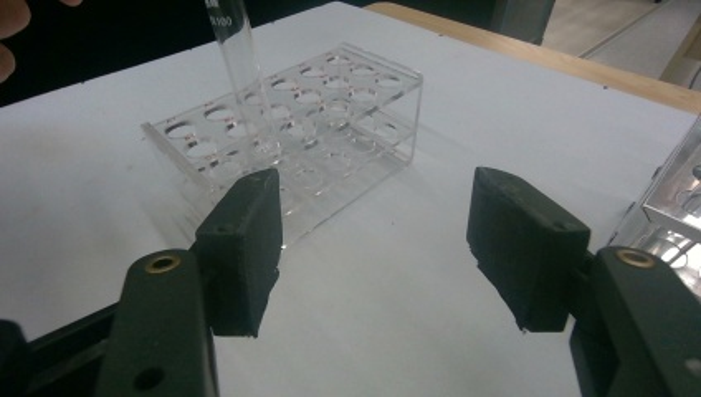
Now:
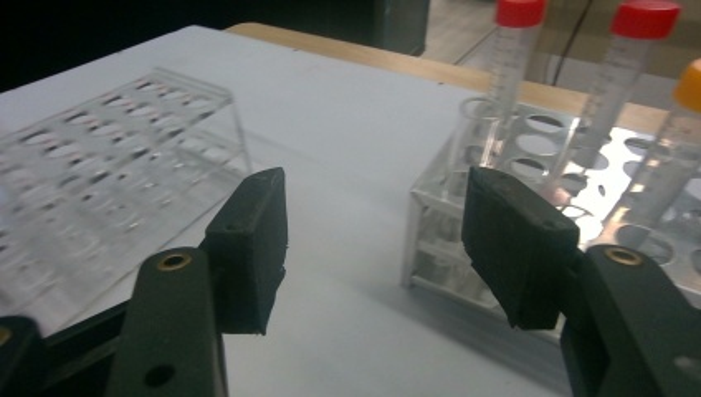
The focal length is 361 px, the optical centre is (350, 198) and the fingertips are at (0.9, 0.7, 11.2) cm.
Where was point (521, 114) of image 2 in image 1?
out of view
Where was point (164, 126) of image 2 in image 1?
[359, 102]
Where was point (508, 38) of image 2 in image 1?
out of view
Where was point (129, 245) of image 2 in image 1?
[313, 207]
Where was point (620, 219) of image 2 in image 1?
out of view
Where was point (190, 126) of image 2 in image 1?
[383, 105]
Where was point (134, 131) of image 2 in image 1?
[334, 103]
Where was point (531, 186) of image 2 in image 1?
out of view
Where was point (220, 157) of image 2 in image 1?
[391, 138]
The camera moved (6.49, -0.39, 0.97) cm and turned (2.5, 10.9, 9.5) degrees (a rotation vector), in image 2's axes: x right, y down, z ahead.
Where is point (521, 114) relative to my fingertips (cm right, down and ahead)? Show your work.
Match in image 1: out of view, so can't triangulate
Depth ≈ 19.9 cm
Right of the camera = (x - centre x) * depth / focal length = (521 - 350) * 19.9 / 361 = 9.4 cm
Down from the camera = (y - centre y) * depth / focal length = (114 - 198) * 19.9 / 361 = -4.6 cm
Offset = (right, down, depth) - fingertips = (9.4, -4.6, 19.9) - (0.9, 0.7, 11.2) = (8.5, -5.3, 8.7) cm
Between the fingers? no
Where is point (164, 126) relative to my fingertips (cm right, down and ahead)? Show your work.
Match in image 1: (359, 102)
Lens distortion: small
Without the rotation = (359, 102) rotated by (-2.5, -10.9, -9.5) degrees = (275, 123)
Shift in x = 275 - 164 = 111 px
Pixels from centre = 275 - 350 = -75 px
Depth = (focal length * move right - pixels from centre * move ahead) / shift = (361 * 6.49 - (-75) * 0.97) / 111 = (2342.89 - (-72.75)) / 111 = 2415.64 / 111 = 21.8 cm
Right of the camera = (x - centre x) * depth / focal length = (164 - 350) * 21.8 / 361 = -11.2 cm
Down from the camera = (y - centre y) * depth / focal length = (126 - 198) * 21.8 / 361 = -4.3 cm
Offset = (right, down, depth) - fingertips = (-11.2, -4.3, 21.8) - (0.9, 0.7, 11.2) = (-12.1, -5.0, 10.6) cm
Between the fingers? no
